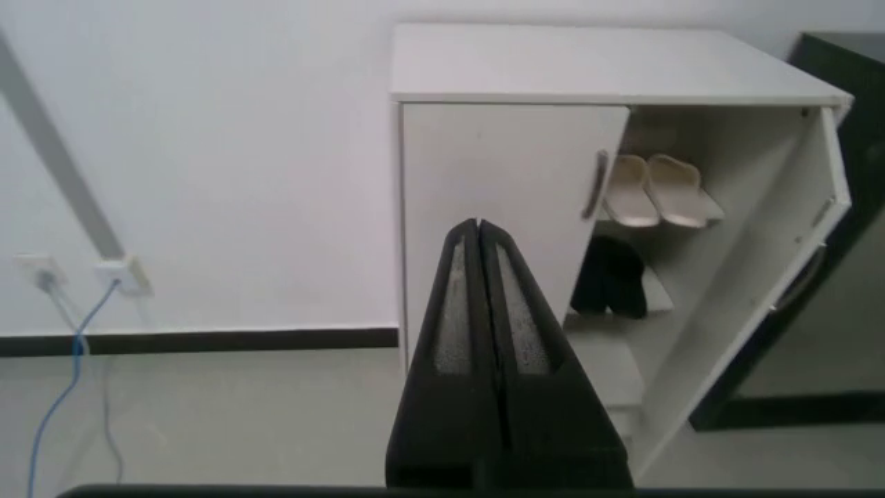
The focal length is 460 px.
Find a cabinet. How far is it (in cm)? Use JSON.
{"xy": [498, 152], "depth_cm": 48.0}
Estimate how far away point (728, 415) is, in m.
0.98
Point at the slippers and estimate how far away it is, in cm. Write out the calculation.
Pixel: (661, 190)
Endpoints: (647, 191), (700, 191)
Apparent size = 700 - 647 = 53 px
Real size ≈ 7.8 cm
Distance = focal length * real size / apparent size = 460 * 7.8 / 53 = 67.7 cm
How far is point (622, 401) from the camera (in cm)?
87.8
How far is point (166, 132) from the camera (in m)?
0.72
